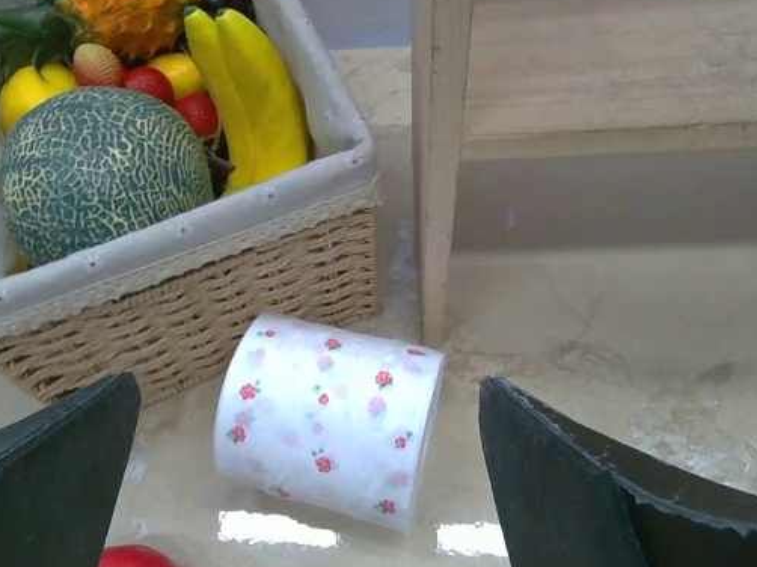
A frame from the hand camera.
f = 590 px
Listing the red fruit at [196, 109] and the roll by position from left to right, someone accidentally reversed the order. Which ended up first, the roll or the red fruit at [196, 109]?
the roll
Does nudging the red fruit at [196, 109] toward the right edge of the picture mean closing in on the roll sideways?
yes
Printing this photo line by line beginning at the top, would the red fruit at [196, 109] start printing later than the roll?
no
